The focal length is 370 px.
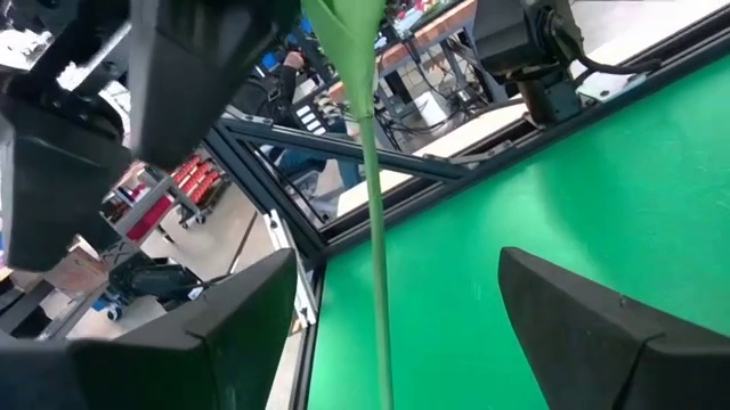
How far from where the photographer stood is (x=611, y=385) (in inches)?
2.64

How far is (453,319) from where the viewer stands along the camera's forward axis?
32.2cm

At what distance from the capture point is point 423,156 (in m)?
0.472

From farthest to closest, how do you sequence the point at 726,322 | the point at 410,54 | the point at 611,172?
the point at 410,54, the point at 611,172, the point at 726,322

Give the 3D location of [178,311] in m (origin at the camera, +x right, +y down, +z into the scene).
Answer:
(-0.034, 0.020, 0.067)

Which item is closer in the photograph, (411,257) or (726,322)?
(726,322)

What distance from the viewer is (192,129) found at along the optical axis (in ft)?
0.325

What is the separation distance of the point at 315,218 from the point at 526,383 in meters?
0.387

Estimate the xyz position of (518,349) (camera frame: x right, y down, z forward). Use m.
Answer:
(0.113, 0.107, 0.268)

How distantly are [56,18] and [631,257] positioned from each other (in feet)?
1.168

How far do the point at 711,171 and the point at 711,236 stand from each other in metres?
0.070

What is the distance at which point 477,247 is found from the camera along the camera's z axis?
373 mm

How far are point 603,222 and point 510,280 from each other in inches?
10.24

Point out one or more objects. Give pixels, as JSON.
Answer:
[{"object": "green stem", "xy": [376, 228]}]

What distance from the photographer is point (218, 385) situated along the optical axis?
62 millimetres

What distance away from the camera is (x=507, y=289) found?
105 millimetres

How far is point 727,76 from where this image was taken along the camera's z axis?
0.355 metres

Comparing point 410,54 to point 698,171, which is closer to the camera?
point 698,171
